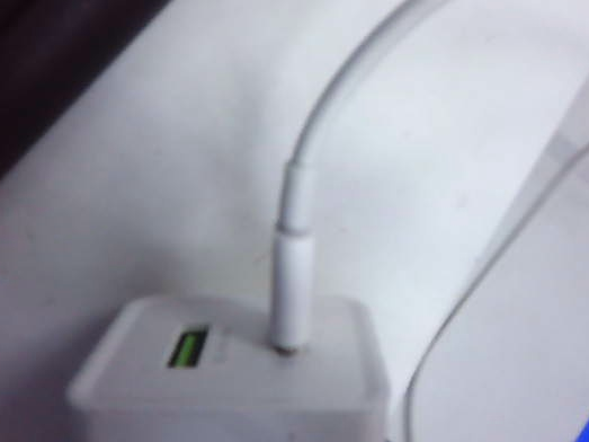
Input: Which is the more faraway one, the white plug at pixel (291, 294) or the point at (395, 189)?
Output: point at (395, 189)
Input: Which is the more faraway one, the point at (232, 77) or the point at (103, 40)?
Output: point at (232, 77)
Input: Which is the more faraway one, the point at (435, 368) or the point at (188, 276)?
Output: point at (435, 368)
